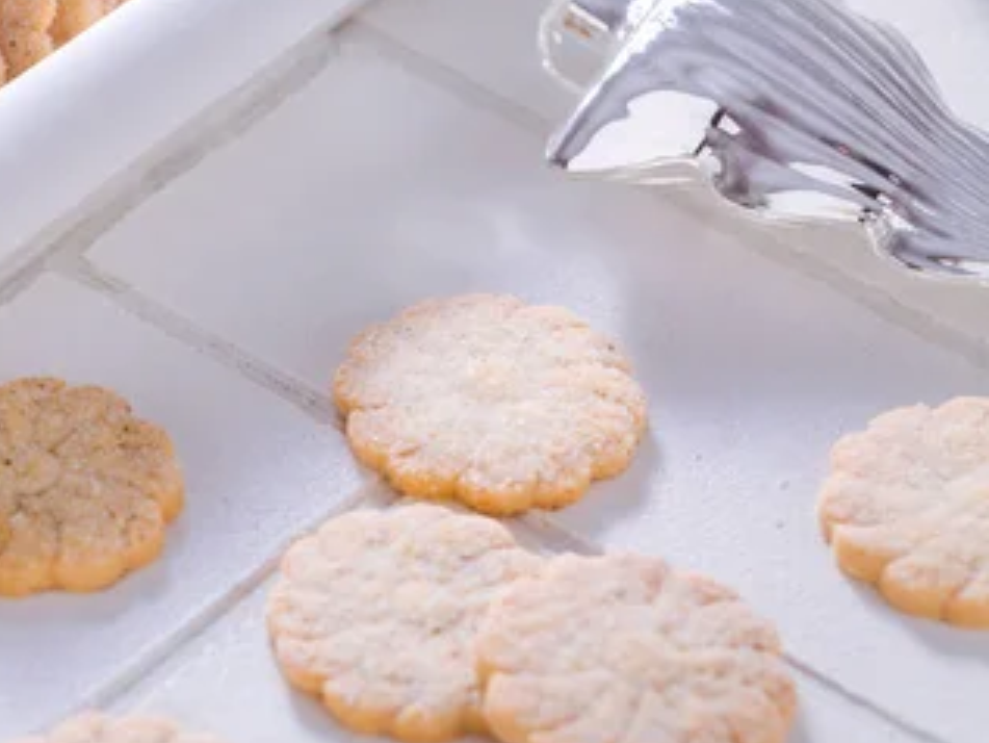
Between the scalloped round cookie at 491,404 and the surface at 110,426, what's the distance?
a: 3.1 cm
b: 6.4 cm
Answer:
b
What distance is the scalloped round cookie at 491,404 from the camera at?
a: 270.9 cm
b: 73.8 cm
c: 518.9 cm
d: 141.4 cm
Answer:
b
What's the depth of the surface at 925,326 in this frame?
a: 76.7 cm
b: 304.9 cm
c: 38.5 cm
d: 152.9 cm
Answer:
a
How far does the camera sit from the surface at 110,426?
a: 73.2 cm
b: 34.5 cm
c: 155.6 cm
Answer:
a
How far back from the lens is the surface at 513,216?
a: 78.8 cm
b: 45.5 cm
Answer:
a
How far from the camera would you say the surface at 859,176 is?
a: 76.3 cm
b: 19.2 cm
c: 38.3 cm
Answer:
a
